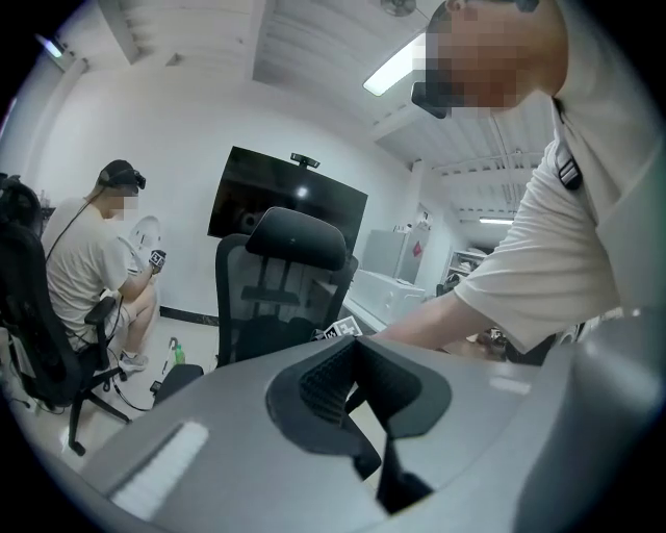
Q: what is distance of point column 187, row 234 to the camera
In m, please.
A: It's about 1.27 m away.
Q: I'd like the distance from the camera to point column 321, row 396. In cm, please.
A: The depth is 7 cm.
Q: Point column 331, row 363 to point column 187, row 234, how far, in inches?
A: Best guess: 77 in.
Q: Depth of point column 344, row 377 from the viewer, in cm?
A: Point column 344, row 377 sits about 9 cm away.
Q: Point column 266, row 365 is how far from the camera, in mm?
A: That's 64 mm.
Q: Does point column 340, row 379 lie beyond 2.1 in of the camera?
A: yes
